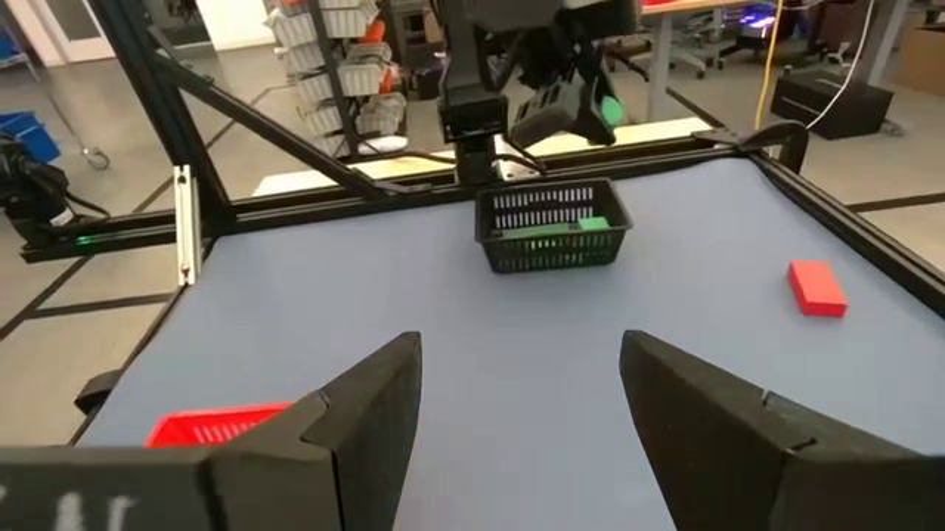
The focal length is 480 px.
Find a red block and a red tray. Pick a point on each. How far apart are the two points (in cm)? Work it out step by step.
Red block: pixel (818, 292), depth ≈ 39.9 cm
Red tray: pixel (208, 427), depth ≈ 32.1 cm
Offset in the image plane ≈ 47.8 cm
Depth offset = 39.9 - 32.1 = 7.8 cm
Total distance = √(offset in the image plane² + depth offset²) = √(47.8² + 7.8²) = 48.4 cm
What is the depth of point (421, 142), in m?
2.850
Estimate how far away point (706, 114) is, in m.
2.844
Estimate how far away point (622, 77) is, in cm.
353.0
